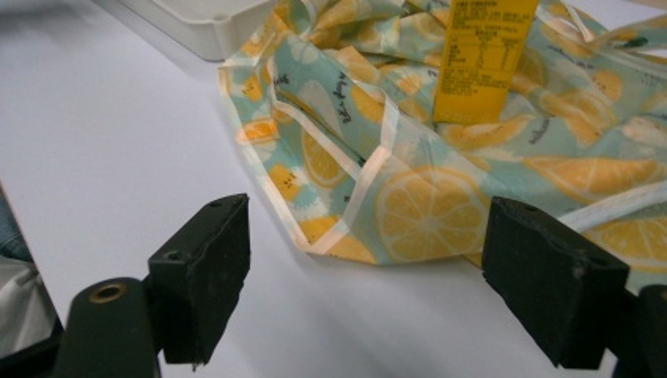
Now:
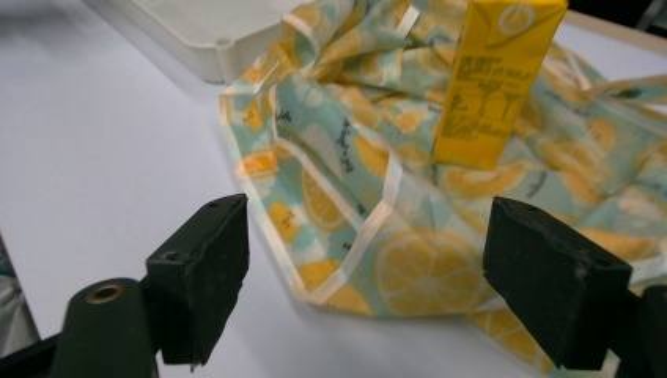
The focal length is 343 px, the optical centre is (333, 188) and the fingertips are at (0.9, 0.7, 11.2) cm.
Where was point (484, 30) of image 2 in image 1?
out of view
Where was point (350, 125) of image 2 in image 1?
[346, 77]
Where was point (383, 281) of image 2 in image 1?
[384, 226]
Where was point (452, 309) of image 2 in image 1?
[456, 250]
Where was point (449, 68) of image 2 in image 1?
[447, 32]
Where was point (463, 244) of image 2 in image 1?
[463, 178]
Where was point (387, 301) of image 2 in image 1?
[390, 247]
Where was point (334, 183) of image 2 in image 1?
[333, 140]
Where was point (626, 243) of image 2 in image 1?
[632, 166]
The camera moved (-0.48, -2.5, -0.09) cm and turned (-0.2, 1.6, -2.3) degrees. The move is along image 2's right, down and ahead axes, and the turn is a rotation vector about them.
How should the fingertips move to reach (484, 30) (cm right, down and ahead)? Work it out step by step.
Same point in image 1: out of view, so can't triangulate
Depth by eye ~ 16.5 cm
Right of the camera = (x - centre x) * depth / focal length = (484 - 333) * 16.5 / 343 = 7.3 cm
Down from the camera = (y - centre y) * depth / focal length = (30 - 188) * 16.5 / 343 = -7.6 cm
Offset = (right, down, depth) - fingertips = (7.3, -7.6, 16.5) - (0.9, 0.7, 11.2) = (6.4, -8.3, 5.3) cm
Between the fingers? no
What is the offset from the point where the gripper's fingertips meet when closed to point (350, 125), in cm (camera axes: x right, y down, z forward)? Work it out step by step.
Same point in image 1: (346, 77)
Lens distortion: small
With the camera's turn undone = (346, 77) rotated by (0.2, -1.6, 2.3) degrees = (341, 76)
Shift in y = 76 - 125 = -49 px
Pixels from centre = 76 - 188 = -112 px
Depth = (focal length * move down - pixels from centre * move ahead) / shift = (343 * (-2.5) - (-112) * (-0.09)) / (-49) = (-857.5 - 10.08) / (-49) = -867.58 / (-49) = 17.7 cm
Right of the camera = (x - centre x) * depth / focal length = (350 - 333) * 17.7 / 343 = 0.9 cm
Down from the camera = (y - centre y) * depth / focal length = (125 - 188) * 17.7 / 343 = -3.3 cm
Offset = (right, down, depth) - fingertips = (0.9, -3.3, 17.7) - (0.9, 0.7, 11.2) = (0.0, -4.0, 6.5) cm
Between the fingers? no
